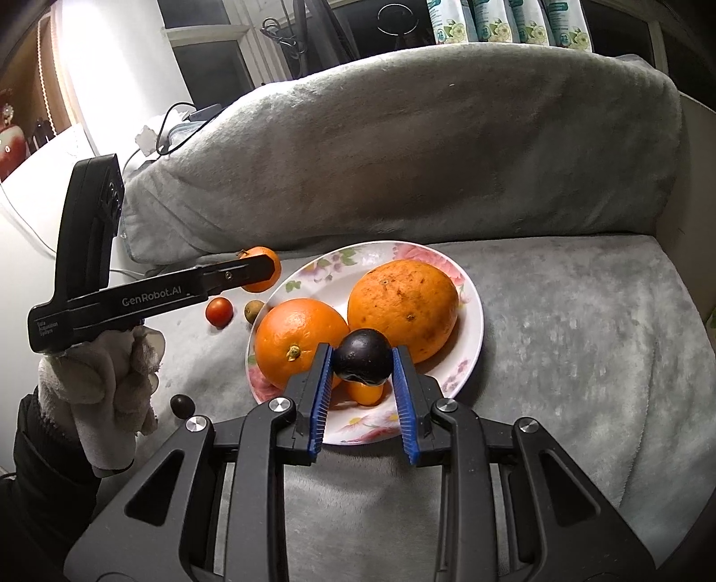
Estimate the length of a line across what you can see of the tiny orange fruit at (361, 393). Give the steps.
True size: about 2.2 cm
Opposite edges: (347, 392), (382, 395)
Apparent size = sqrt((382 - 347)^2 + (395 - 392)^2) = 35 px
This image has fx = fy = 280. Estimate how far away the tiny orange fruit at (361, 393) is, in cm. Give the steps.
Distance from the camera = focal length * true size / apparent size = 280 * 2.2 / 35 = 17.6 cm
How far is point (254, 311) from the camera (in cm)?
25.6
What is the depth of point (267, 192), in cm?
27.5
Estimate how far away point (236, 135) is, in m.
0.237
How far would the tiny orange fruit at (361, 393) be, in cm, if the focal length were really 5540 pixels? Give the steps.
Distance from the camera = focal length * true size / apparent size = 5540 * 2.2 / 35 = 348.2 cm
